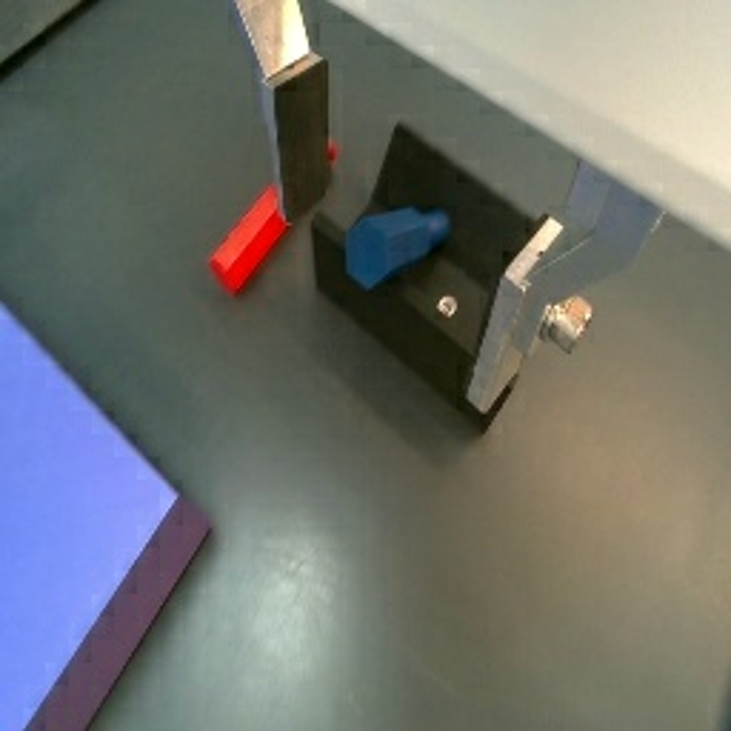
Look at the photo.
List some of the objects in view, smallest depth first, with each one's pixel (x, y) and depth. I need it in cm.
1. blue plastic peg: [378, 246]; 18.8 cm
2. red plastic peg: [261, 227]; 26.8 cm

